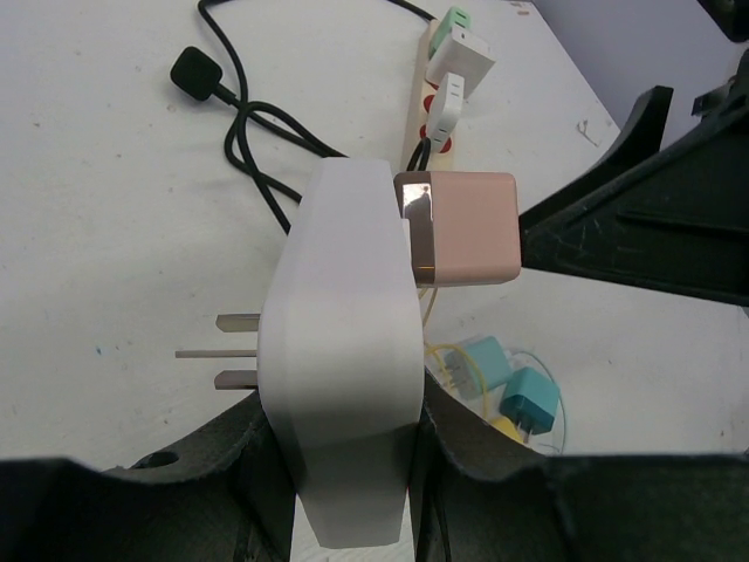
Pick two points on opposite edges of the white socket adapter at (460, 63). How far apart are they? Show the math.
Actual span ≈ 5.6 cm
Opposite edges: (438, 48), (482, 78)
Span in the image = sqrt((482 - 438)^2 + (78 - 48)^2) = 53 px
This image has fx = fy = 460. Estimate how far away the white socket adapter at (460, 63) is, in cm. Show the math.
Depth = focal length * actual span / span in the image = 460 * 5.6 / 53 = 48.6 cm
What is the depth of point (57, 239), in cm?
30.9
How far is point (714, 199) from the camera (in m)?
0.15
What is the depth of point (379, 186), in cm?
14.0
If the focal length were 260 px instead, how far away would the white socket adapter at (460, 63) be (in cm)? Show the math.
Depth = focal length * actual span / span in the image = 260 * 5.6 / 53 = 27.5 cm
